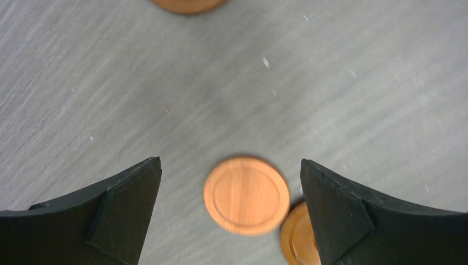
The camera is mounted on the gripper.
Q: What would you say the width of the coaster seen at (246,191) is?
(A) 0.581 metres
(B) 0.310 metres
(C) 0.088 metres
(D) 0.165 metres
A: C
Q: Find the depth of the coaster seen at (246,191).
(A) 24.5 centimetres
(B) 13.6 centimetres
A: A
